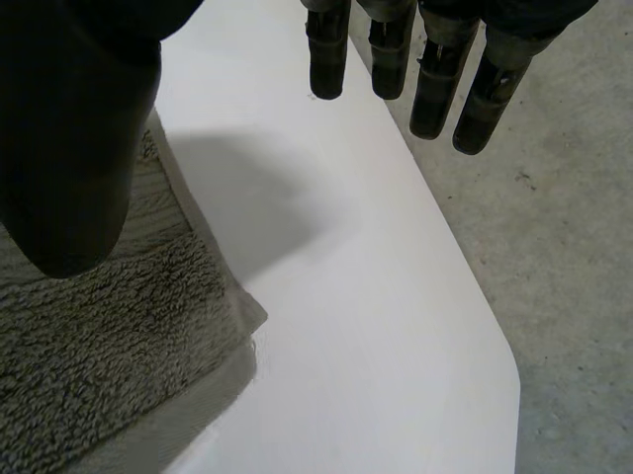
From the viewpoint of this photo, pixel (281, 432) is 17.8 centimetres away.
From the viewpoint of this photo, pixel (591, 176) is 42.7 centimetres away.
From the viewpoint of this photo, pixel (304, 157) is 29.7 centimetres away.
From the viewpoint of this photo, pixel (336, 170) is 32.8 centimetres away.
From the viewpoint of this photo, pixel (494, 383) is 42.6 centimetres away.
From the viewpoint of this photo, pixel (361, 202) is 33.6 centimetres away.
